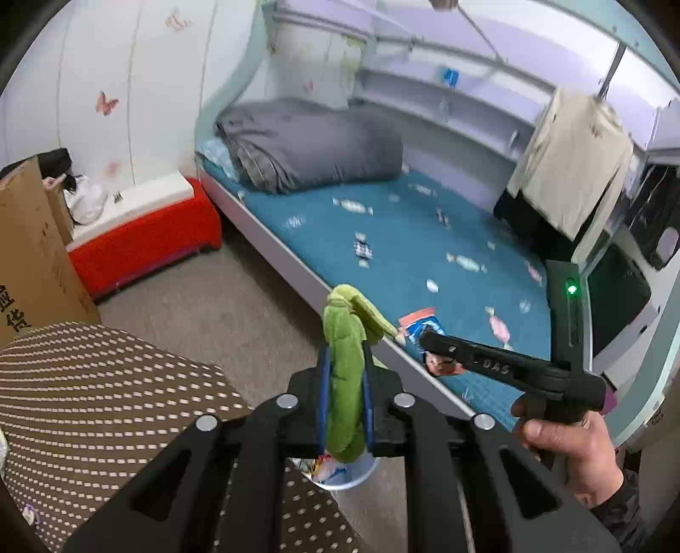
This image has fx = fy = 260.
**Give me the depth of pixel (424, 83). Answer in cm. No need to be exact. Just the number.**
124

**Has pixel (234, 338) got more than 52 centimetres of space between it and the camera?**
yes

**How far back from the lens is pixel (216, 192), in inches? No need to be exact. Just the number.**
45

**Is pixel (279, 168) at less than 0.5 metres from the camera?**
no

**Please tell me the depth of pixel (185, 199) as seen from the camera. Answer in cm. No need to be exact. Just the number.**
103

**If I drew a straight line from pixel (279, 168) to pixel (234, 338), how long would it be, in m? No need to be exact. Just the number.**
0.71

